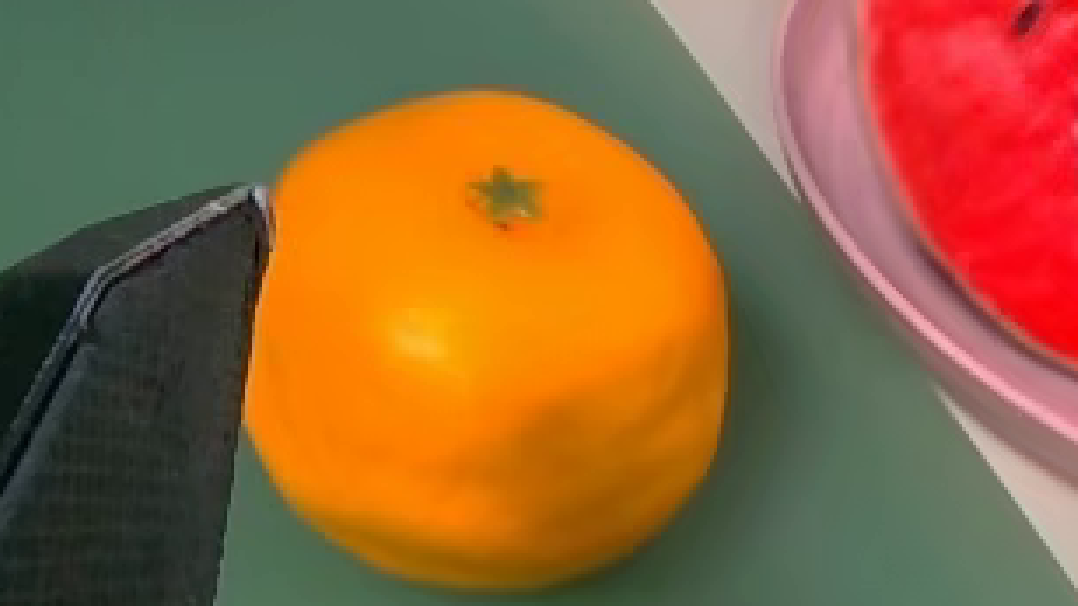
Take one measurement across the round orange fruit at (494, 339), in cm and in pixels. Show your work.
Physical size: about 7.1 cm
Endpoints: (459, 590), (529, 97)
Size in the image = sqrt((529 - 459)^2 + (590 - 97)^2) = 498 px
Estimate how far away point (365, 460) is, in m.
0.177
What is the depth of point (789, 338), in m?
0.252
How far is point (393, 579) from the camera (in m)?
0.203
